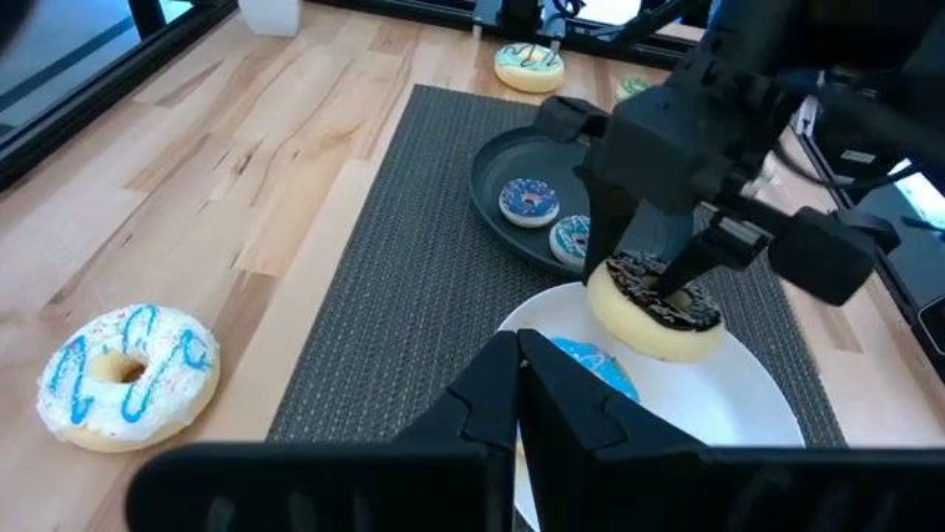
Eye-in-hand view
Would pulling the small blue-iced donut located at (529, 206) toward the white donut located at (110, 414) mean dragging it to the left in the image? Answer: Yes.
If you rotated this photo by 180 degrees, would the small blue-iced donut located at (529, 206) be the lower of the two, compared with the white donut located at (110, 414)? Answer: Yes.
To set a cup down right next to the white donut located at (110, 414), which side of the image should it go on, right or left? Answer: Left.
